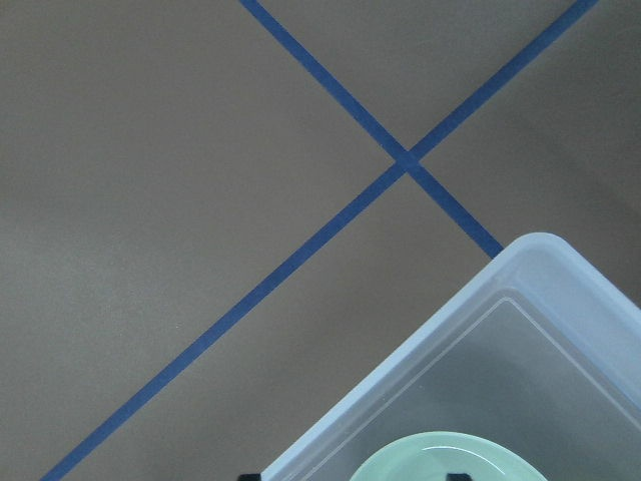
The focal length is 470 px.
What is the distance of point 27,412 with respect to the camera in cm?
34.4

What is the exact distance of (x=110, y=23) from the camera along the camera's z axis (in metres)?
0.39

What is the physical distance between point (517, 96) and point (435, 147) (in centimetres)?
6.0

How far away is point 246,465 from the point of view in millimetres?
298

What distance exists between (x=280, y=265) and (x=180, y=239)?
0.08m

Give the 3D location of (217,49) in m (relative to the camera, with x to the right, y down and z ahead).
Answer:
(-0.080, -0.149, 0.359)

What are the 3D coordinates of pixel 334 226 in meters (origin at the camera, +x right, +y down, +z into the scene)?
(0.009, -0.011, 0.312)

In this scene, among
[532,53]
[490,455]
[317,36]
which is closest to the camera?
[490,455]

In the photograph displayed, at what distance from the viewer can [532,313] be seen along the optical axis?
27.2cm

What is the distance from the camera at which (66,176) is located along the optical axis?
37.3cm

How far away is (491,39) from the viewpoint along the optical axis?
30.8 centimetres

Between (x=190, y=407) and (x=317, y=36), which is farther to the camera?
(x=317, y=36)

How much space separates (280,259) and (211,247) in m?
0.05

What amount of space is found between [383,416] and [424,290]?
8.1cm

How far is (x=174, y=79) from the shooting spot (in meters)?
0.36

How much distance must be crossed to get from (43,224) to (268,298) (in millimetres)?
201

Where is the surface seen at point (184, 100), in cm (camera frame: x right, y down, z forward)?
(-10.5, -11.0, 35.9)

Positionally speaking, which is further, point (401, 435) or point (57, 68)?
point (57, 68)

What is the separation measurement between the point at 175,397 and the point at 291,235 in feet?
0.45

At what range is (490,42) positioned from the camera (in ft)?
1.01

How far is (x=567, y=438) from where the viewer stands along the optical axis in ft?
0.84

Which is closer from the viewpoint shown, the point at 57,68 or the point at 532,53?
the point at 532,53

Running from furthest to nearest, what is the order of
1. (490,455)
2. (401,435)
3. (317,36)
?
(317,36), (401,435), (490,455)
